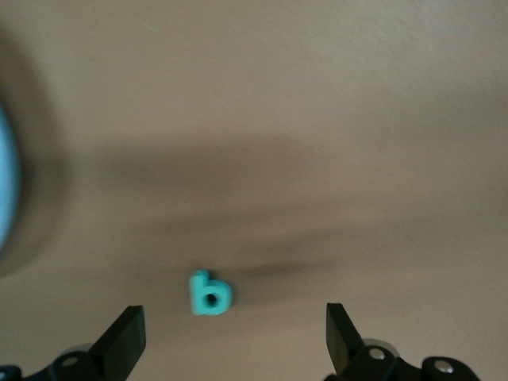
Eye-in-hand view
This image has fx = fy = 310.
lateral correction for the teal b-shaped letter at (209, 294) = Left
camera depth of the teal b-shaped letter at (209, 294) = 0.216 m
